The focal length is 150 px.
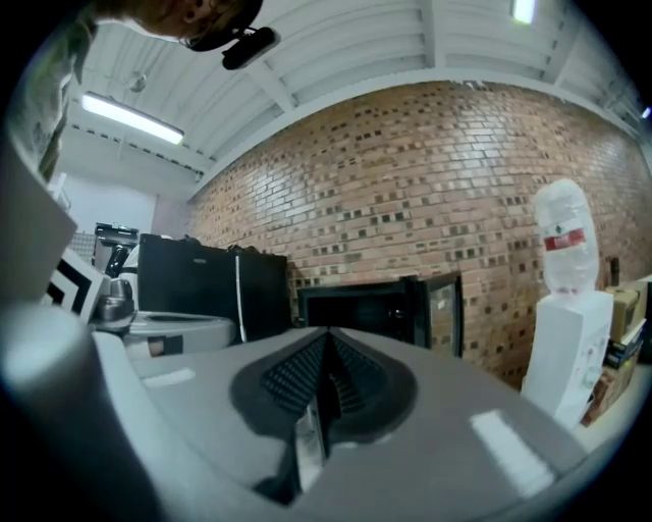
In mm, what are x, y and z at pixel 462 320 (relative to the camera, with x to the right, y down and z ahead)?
(548, 264, 478)

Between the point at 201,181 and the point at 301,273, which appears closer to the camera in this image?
the point at 301,273

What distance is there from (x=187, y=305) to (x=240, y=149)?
1.812 meters

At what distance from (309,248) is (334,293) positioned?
1.735 feet

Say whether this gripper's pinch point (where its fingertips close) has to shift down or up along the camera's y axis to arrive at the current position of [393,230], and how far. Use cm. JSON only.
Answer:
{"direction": "up", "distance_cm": 18.2}

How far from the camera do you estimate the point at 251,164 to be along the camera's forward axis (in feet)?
4.234

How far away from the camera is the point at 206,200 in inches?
64.79

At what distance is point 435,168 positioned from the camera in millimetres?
670

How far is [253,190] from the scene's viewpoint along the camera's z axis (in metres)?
1.225

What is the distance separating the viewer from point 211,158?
179.5 cm

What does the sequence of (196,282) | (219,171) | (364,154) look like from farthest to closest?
(219,171) > (364,154) > (196,282)

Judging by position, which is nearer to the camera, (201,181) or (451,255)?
(451,255)

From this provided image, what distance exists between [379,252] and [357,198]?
336 mm

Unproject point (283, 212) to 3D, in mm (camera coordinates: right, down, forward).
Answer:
(-314, -310, 1051)

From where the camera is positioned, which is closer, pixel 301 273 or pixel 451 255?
pixel 451 255

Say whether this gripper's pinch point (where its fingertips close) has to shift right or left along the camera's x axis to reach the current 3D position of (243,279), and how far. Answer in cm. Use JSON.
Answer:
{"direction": "left", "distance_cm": 39.2}

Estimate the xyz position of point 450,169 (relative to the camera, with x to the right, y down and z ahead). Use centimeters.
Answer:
(67.0, -46.9, 63.4)

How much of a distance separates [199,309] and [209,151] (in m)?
2.471

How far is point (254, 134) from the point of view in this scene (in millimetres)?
1361

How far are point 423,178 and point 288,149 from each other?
1.039 metres

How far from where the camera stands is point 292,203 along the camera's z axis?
1.024 meters

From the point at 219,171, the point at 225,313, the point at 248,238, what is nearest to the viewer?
the point at 225,313

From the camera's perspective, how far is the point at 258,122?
140.5 cm

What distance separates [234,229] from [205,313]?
1.021 metres

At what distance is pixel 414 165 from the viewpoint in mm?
719

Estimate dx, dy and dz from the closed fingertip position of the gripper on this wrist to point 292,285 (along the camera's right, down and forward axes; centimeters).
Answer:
(-21.9, 14.2, 86.3)

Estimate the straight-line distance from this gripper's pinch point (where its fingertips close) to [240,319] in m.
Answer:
0.692
